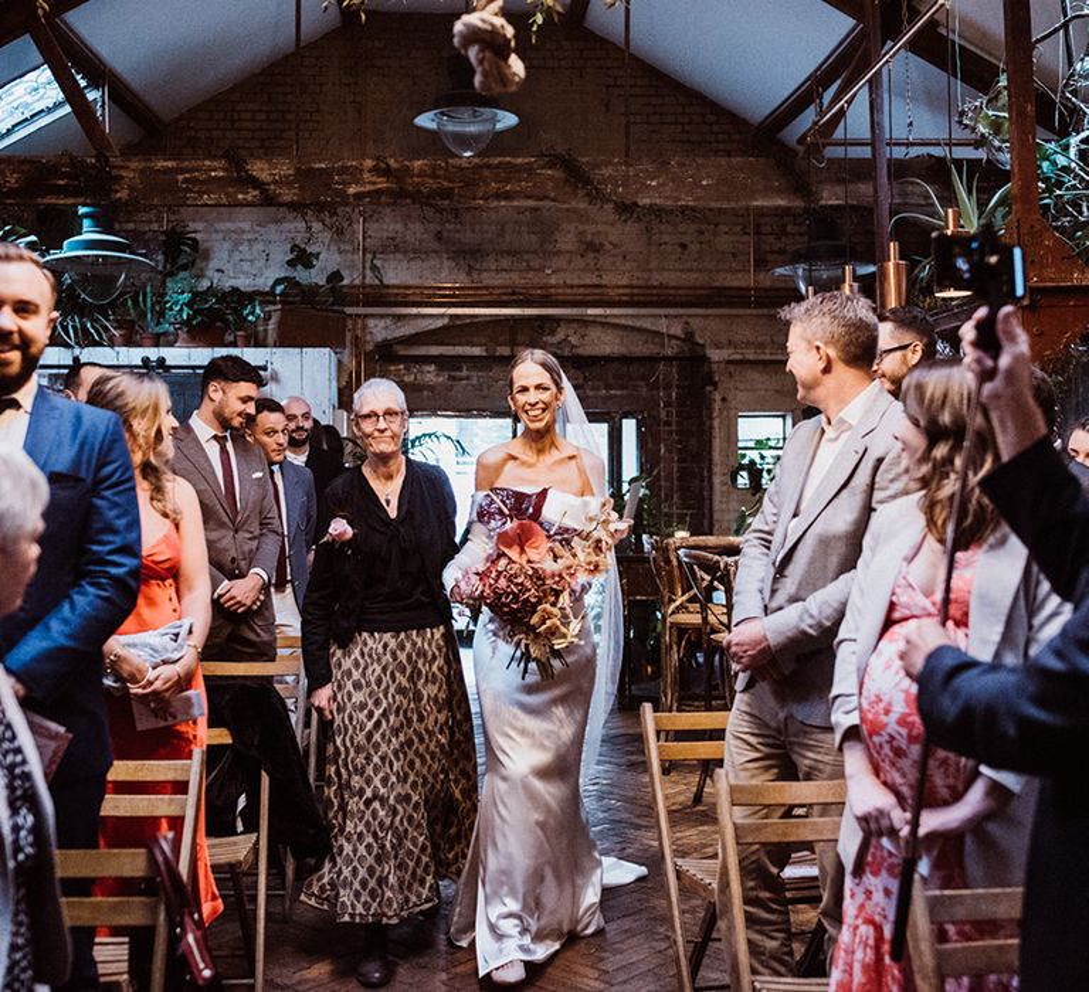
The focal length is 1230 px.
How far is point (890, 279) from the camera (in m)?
5.902
